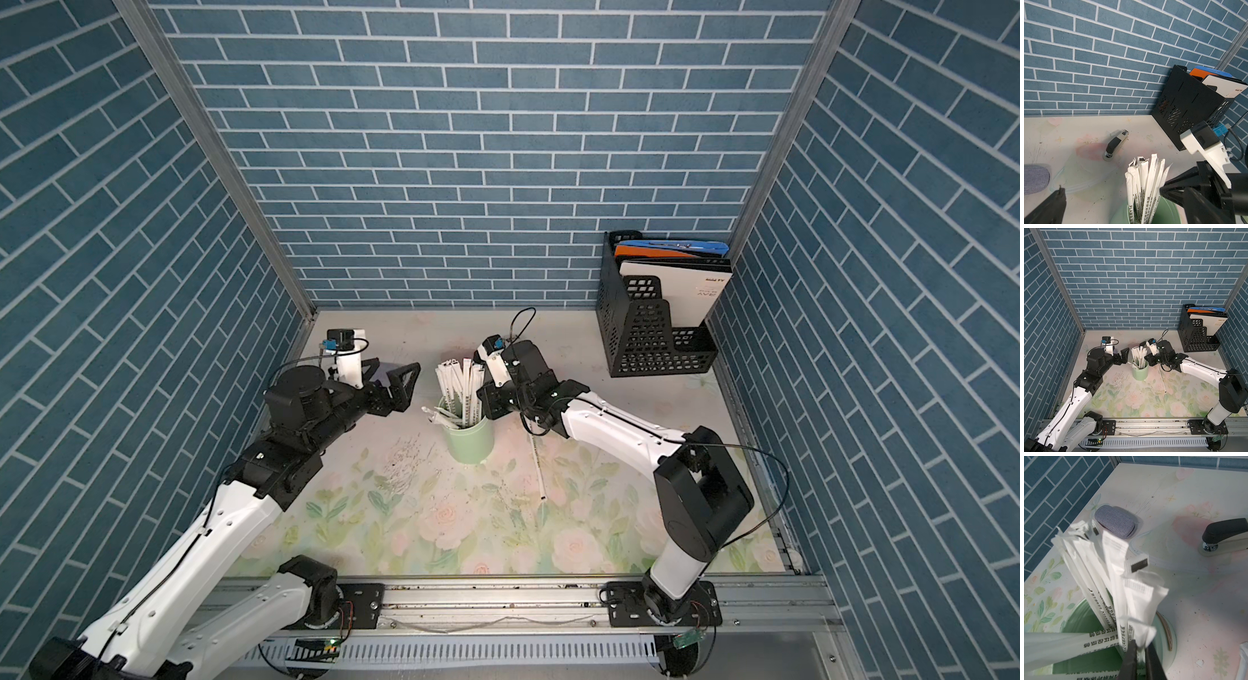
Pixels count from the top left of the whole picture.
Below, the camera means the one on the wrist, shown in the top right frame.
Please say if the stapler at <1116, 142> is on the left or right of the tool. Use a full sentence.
To line up with the stapler at <1116, 142>, the gripper must shift left.

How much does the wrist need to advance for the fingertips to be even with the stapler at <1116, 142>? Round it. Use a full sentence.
The along-axis distance from the fingertips to the stapler at <1116, 142> works out to 0.29 m.

